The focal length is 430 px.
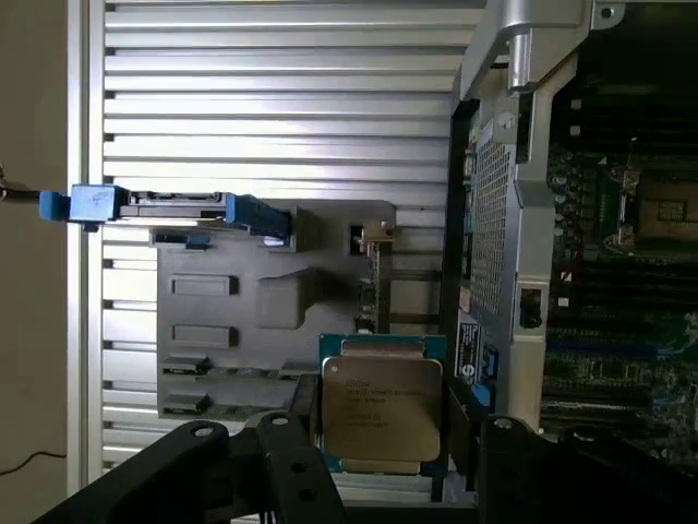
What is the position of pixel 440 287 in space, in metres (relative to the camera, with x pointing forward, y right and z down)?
(0.378, 0.081, 0.018)

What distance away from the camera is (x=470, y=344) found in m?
0.35

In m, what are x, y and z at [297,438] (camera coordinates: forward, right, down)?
(0.097, -0.012, 0.039)

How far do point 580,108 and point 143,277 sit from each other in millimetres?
407

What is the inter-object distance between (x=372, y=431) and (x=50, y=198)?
212mm

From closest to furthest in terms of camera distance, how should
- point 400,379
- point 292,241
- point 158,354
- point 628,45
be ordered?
point 400,379, point 628,45, point 292,241, point 158,354

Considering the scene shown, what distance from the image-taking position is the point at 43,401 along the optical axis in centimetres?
129.4

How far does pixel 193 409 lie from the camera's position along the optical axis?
36.9cm

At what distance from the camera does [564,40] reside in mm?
207

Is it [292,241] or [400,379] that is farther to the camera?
[292,241]

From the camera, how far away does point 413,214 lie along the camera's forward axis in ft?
1.23

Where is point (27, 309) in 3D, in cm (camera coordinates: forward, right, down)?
(128.7, -97.2, 12.9)

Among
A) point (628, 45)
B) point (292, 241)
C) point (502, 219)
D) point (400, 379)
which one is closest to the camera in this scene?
point (400, 379)

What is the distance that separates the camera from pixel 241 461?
0.10m

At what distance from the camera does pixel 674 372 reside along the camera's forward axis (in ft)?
1.16

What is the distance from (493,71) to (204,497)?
0.883 ft

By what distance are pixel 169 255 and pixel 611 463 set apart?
1.224 feet

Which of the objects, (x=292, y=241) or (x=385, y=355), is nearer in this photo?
(x=385, y=355)

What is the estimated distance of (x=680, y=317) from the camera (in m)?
0.35

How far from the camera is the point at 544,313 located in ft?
0.69

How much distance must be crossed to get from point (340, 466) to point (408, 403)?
0.03 metres

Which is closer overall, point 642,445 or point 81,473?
point 642,445

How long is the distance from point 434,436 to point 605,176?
31.3 centimetres
